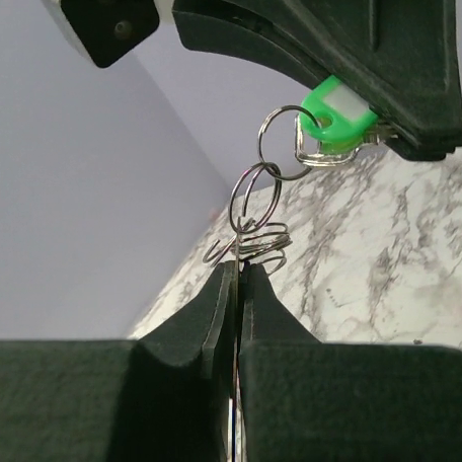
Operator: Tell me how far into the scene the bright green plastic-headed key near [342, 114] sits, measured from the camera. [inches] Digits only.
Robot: 4.8
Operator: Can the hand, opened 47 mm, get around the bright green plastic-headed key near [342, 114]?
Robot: Yes.
